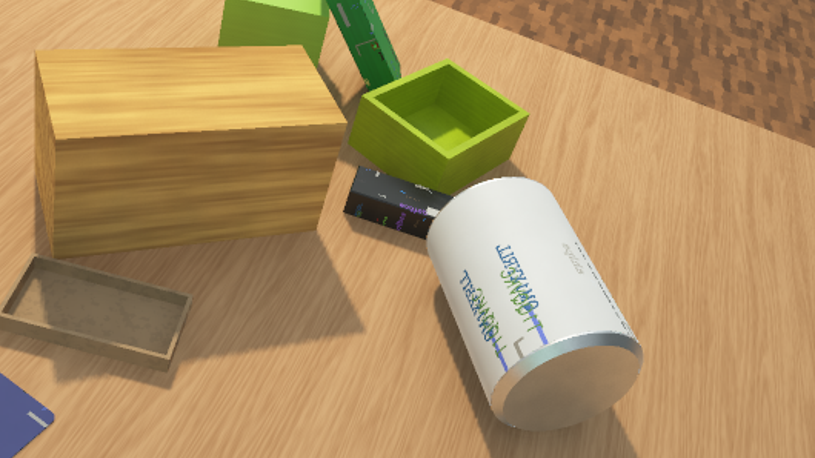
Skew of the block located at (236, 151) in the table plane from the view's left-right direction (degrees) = 25
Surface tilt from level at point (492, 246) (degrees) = 43
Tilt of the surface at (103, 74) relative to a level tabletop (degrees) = 0
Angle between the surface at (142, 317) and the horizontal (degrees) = 0
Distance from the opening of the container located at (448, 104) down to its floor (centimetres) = 3
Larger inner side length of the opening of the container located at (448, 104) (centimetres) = 8
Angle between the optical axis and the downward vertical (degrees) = 50
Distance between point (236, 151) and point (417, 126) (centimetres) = 19
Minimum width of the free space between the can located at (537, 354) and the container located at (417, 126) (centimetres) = 5
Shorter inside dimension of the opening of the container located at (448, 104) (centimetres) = 6
